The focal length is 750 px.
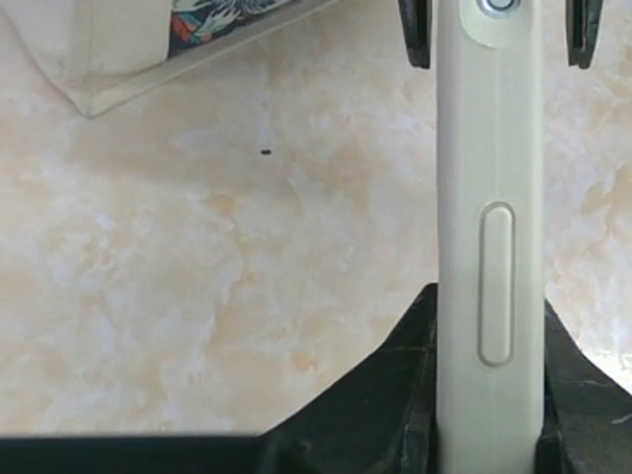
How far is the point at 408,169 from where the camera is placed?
484 mm

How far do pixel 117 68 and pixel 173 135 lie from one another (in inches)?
2.00

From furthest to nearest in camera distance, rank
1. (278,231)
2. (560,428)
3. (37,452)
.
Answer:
(278,231)
(560,428)
(37,452)

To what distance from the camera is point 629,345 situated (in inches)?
16.67

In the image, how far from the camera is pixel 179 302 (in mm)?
448

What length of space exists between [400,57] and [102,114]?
19.8 cm

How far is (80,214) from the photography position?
47.6 cm

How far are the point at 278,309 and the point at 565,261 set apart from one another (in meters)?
0.18

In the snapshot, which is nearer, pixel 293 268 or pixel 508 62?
pixel 508 62

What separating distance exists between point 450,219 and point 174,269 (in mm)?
385

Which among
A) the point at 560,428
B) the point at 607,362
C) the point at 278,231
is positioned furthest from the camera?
the point at 278,231

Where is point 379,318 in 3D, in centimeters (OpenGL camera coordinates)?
(3.9, -4.7, -43.9)

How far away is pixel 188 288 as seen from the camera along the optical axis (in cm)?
45.3

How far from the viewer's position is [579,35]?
0.533 feet

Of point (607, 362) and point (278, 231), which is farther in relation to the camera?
point (278, 231)

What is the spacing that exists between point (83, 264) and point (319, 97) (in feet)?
0.58

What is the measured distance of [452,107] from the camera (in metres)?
0.09

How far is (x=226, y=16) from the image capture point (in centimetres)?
44.6

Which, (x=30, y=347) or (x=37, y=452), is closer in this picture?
(x=37, y=452)

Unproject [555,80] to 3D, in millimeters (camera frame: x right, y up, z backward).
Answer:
(172, 114, -514)

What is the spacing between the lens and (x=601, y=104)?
1.652 feet

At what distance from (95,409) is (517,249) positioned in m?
0.38

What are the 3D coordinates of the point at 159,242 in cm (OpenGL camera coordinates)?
(-8.8, -0.3, -46.6)
